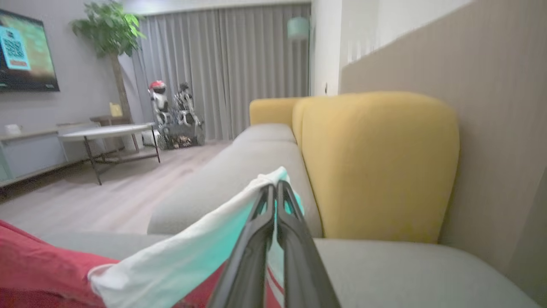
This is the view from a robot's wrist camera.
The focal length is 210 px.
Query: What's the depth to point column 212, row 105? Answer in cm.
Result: approximately 375.5 cm
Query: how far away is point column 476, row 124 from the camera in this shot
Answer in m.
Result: approximately 0.476 m
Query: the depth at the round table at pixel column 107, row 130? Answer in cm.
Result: approximately 198.8 cm
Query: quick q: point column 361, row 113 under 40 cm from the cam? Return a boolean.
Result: false
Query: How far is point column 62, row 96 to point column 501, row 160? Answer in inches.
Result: approximately 143.6 in
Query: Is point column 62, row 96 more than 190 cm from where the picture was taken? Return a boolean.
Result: true
